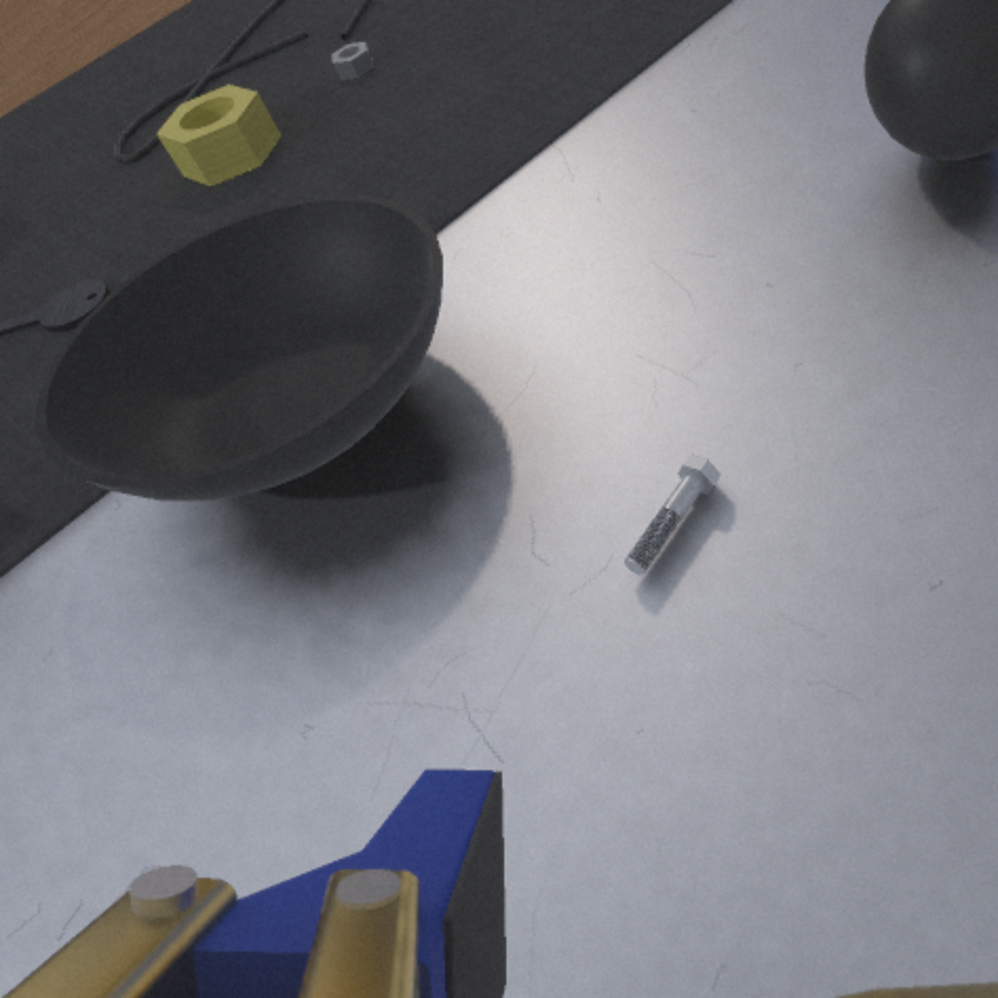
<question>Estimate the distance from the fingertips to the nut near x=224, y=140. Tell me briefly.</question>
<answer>Around 42.5 centimetres, I'd say.</answer>
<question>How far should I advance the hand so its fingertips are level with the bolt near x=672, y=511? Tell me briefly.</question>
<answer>16.2 centimetres.</answer>
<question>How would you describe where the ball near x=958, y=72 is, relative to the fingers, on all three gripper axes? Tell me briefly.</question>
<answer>6.5 centimetres to the right, 11.0 centimetres up and 22.5 centimetres forward.</answer>
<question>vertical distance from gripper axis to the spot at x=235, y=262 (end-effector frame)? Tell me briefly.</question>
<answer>5.9 centimetres up.</answer>
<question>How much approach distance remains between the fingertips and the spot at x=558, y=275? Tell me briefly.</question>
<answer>Roughly 26.4 centimetres ahead of the tips.</answer>
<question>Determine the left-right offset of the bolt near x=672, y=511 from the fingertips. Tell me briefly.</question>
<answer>About 1.3 centimetres to the left.</answer>
